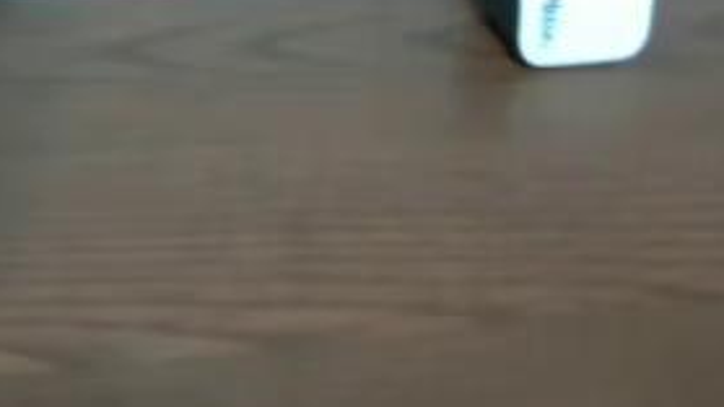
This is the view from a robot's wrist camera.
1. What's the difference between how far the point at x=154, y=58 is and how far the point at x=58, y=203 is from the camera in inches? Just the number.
4.4
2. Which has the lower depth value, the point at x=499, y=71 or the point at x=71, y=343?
point at x=71, y=343
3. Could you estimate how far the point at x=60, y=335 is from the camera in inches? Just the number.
13.1
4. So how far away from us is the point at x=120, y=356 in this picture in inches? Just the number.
12.8
